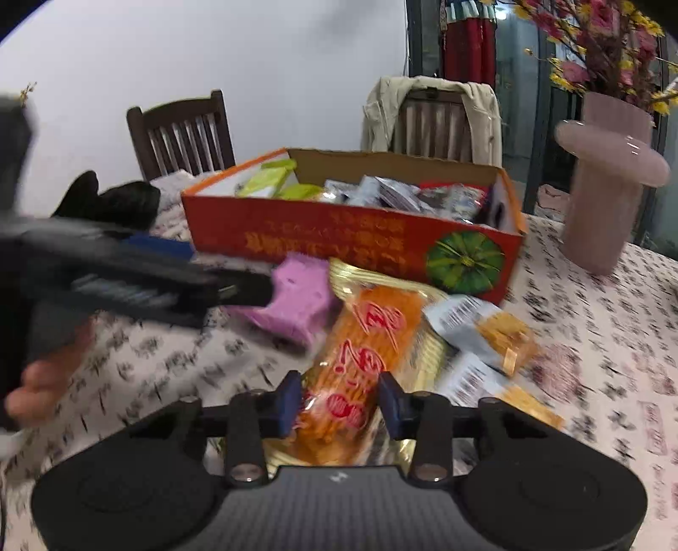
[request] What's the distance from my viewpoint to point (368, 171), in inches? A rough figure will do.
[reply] about 16 in
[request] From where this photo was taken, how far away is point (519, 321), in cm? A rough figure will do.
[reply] about 18 cm
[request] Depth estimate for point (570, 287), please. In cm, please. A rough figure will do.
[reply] about 25 cm
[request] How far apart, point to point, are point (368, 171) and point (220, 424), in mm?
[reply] about 411 mm
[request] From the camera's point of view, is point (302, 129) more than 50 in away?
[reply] yes
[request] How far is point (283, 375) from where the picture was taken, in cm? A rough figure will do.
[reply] about 19 cm
